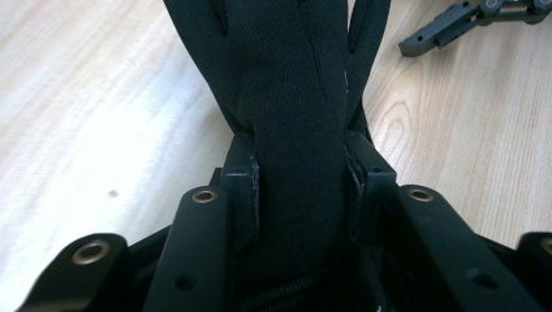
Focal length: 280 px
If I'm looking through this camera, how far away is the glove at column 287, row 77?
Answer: 8.4 centimetres
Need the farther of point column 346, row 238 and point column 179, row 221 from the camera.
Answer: point column 346, row 238
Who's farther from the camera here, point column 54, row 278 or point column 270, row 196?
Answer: point column 270, row 196
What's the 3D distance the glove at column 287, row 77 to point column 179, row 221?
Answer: 5.0 centimetres
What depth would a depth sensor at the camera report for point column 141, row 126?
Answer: 15.0 centimetres
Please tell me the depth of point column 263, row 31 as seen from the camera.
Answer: 8.2 centimetres
